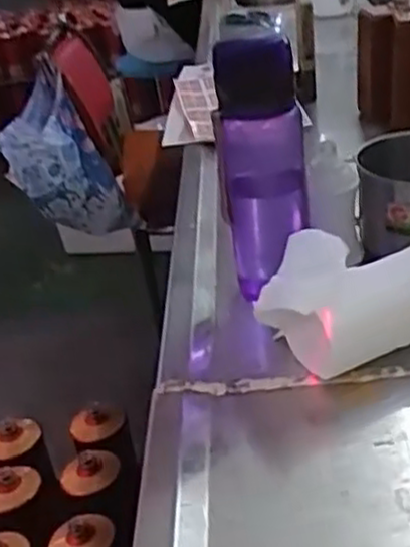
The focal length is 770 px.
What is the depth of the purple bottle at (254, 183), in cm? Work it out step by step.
Edge pixels: (226, 40), (254, 301)
Physical span ~ 22.8 cm
Apparent span = sqrt((254 - 226)**2 + (301 - 40)**2) = 262 px
Distance from the camera = focal length * physical span / apparent span = 770 * 22.8 / 262 = 67.0 cm
